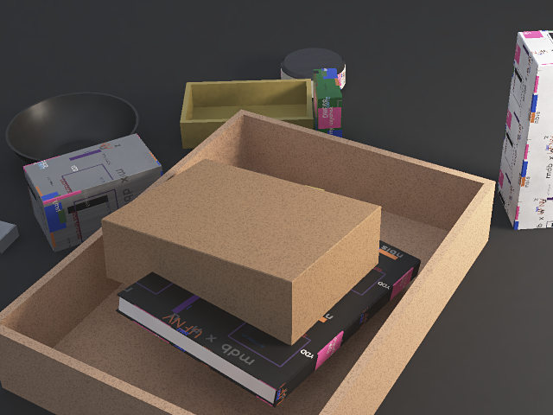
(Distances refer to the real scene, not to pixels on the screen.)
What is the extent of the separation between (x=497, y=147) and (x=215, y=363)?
0.516m

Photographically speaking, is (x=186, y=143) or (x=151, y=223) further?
(x=186, y=143)

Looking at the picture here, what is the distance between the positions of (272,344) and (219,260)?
0.266 feet

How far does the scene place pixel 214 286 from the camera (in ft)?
2.571

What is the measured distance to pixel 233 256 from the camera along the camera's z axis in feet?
2.526

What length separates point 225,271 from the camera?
770 millimetres

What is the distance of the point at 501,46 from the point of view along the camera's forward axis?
1.317 m

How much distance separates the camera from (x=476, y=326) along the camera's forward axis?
2.858 feet

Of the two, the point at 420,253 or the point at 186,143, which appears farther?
the point at 186,143

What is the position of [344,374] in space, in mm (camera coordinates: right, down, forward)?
(60, 147, 824)

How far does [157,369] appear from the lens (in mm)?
837

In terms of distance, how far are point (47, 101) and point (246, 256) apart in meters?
0.489

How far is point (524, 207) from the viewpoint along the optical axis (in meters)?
0.967

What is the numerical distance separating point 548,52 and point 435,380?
0.329m

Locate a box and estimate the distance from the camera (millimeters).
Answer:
(88,188), 958 millimeters

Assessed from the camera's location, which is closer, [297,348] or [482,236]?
[297,348]

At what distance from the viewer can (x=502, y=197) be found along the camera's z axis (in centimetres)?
102.1

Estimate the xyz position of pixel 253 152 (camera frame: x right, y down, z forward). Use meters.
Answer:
(-0.026, -0.063, 1.070)
